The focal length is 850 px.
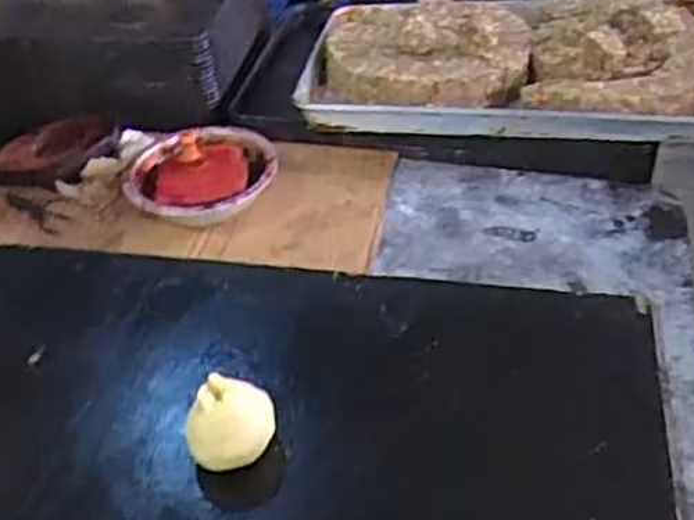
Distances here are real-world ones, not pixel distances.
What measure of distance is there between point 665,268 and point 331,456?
467 mm

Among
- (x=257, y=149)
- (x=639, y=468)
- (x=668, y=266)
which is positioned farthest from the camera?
(x=257, y=149)

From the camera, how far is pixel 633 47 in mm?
1143

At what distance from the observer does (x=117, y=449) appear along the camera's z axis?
79.7 cm

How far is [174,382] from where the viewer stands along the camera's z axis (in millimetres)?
837

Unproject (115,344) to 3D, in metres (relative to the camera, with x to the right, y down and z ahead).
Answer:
(-0.239, 0.087, 0.893)

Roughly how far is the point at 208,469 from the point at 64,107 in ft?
2.356

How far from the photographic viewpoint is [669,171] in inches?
93.36

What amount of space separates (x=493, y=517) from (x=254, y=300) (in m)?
0.342

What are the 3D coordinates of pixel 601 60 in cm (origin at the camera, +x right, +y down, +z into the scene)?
(35.2, -27.6, 114.7)

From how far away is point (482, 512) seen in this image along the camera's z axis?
72.9 cm

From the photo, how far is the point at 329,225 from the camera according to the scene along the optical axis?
3.447ft

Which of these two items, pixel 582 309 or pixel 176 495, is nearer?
pixel 176 495

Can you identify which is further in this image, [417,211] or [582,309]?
[417,211]

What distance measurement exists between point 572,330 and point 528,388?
0.089 meters

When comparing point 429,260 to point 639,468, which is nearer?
point 639,468

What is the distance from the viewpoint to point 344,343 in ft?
2.866

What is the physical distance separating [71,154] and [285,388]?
0.492 metres

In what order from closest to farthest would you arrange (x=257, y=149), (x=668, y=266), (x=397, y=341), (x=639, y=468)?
(x=639, y=468), (x=397, y=341), (x=668, y=266), (x=257, y=149)

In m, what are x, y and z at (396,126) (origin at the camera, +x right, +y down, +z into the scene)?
(0.066, -0.178, 1.125)

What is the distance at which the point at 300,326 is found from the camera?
2.912 ft

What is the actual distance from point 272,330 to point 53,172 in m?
0.430

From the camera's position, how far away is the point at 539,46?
1234 mm
